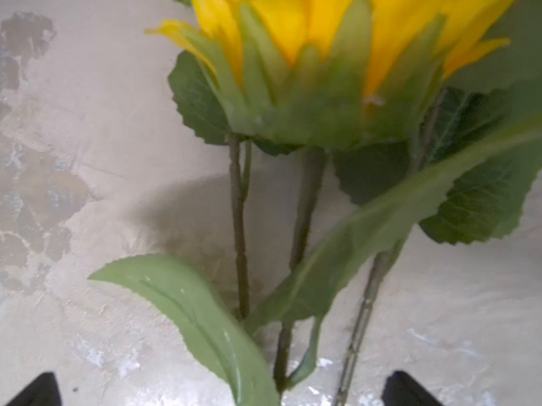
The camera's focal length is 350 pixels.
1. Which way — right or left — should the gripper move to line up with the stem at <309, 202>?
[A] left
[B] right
[B] right
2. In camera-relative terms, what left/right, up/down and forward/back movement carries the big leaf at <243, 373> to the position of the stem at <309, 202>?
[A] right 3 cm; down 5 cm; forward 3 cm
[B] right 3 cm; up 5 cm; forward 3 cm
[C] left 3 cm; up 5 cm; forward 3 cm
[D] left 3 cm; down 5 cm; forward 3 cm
[B] right 3 cm; up 5 cm; forward 3 cm
